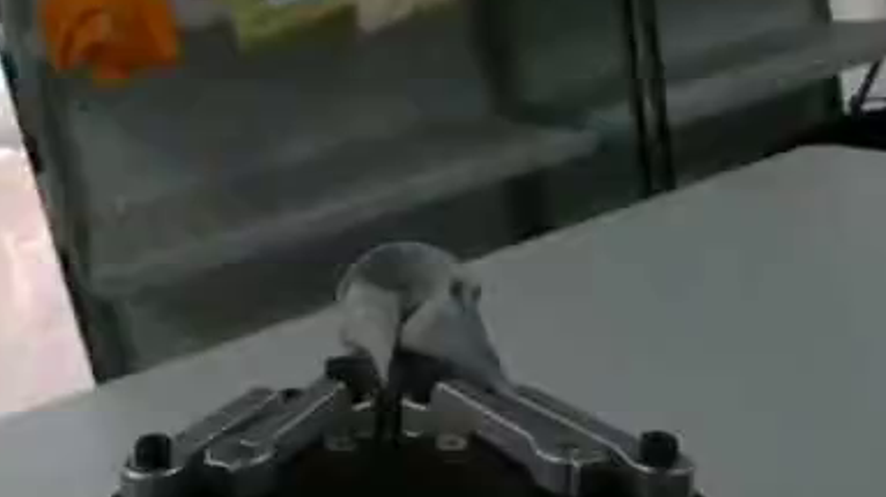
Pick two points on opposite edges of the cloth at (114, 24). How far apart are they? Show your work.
True span ≈ 18.1 cm
Endpoints: (46, 40), (173, 12)
Apparent span = √((173 − 46)² + (40 − 12)²) = 130 px
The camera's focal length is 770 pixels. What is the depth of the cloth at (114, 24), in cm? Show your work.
Distance = focal length × true span ÷ apparent span = 770 × 18.1 ÷ 130 = 107.2 cm
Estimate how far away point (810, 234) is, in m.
0.62
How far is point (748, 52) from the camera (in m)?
1.78
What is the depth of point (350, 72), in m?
1.61
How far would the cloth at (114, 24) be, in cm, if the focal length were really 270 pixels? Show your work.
Distance = focal length × true span ÷ apparent span = 270 × 18.1 ÷ 130 = 37.6 cm
